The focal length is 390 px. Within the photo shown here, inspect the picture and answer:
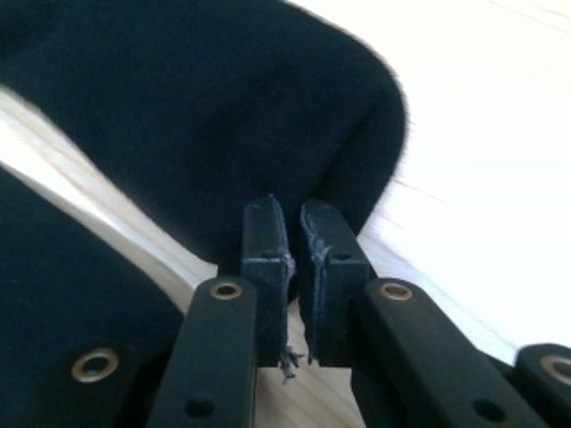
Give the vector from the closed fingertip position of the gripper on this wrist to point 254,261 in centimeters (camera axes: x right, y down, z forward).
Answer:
(-0.4, 0.1, -3.8)

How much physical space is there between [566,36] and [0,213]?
18.7 cm

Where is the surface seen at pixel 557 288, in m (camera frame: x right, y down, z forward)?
(0.078, 0.021, 0.119)

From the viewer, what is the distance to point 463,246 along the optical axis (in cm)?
12.1

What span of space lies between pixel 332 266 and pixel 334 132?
43mm

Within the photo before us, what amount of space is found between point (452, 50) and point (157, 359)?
0.135 metres

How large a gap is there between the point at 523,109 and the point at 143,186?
0.403ft

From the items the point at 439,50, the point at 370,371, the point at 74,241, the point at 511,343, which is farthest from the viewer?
the point at 439,50

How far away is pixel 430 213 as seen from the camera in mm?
123

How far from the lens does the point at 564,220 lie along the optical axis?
12.5 centimetres

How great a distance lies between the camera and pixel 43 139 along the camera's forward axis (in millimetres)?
122

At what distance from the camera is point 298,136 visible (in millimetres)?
103

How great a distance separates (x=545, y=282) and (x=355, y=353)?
76 mm

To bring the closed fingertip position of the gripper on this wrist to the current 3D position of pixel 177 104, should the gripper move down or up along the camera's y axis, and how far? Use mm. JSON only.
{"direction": "up", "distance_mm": 39}

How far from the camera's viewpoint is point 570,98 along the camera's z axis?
5.34 inches

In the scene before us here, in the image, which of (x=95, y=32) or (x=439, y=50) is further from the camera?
(x=439, y=50)

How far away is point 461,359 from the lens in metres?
0.057

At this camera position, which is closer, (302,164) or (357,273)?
(357,273)

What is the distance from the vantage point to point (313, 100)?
0.107 m

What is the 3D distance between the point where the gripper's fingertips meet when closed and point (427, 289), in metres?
0.045

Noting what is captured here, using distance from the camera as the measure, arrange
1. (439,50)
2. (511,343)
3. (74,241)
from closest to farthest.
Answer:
(74,241) → (511,343) → (439,50)

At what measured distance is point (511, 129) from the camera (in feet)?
0.432

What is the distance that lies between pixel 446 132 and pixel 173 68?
0.088 meters

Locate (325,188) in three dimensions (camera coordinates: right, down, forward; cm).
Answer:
(1.0, -0.7, 10.1)

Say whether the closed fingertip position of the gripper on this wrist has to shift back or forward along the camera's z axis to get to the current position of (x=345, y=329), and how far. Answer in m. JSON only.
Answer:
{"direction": "back", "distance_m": 0.035}

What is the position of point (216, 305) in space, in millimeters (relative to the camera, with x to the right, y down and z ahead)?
(-12, 16, 68)
